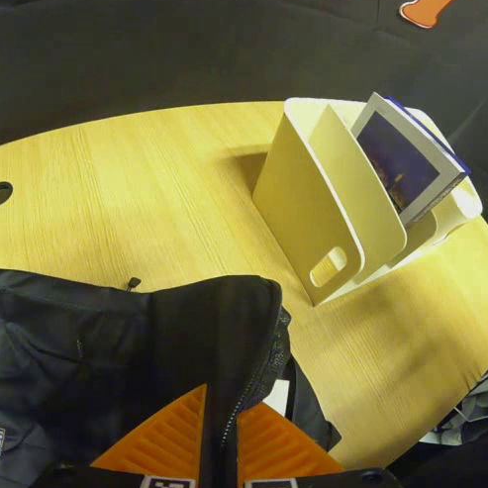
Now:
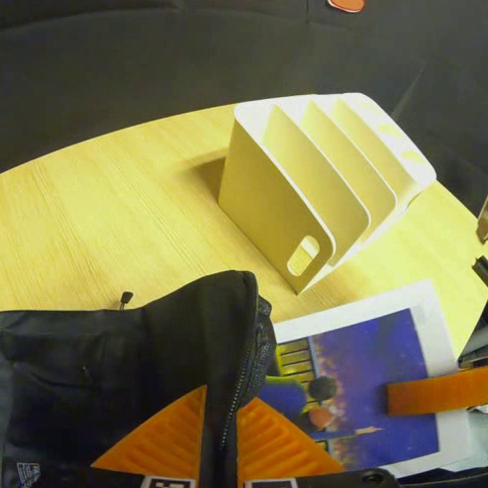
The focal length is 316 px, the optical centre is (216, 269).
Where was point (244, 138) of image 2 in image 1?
[290, 134]
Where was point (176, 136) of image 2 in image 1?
[222, 123]
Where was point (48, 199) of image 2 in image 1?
[82, 166]
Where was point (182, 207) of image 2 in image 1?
[214, 195]
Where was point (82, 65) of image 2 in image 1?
[139, 38]
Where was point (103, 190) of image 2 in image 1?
[138, 166]
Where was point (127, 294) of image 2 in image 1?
[136, 279]
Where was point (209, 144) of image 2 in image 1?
[254, 136]
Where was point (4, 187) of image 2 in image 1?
[40, 147]
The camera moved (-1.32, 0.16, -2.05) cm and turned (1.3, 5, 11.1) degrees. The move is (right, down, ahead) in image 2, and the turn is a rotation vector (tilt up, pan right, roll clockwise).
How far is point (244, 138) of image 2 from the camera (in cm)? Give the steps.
Same point in image 1: (290, 134)
Lens distortion: too large to triangulate
Depth ≈ 38.3 cm
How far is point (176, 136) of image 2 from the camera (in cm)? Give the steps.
Same point in image 1: (222, 123)
Lens distortion: too large to triangulate
Depth ≈ 63.1 cm
